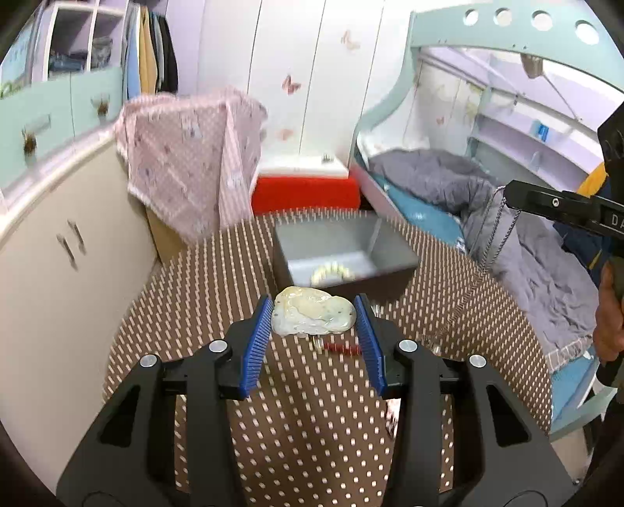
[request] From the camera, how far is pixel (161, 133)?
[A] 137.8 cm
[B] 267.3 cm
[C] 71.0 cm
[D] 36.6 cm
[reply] C
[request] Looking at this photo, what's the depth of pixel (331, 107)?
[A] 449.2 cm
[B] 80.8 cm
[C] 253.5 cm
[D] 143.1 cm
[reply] D
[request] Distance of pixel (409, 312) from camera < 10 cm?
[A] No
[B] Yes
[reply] A
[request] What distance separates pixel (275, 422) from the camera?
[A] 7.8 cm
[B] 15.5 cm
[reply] B
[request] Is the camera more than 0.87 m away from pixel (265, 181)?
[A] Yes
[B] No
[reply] A
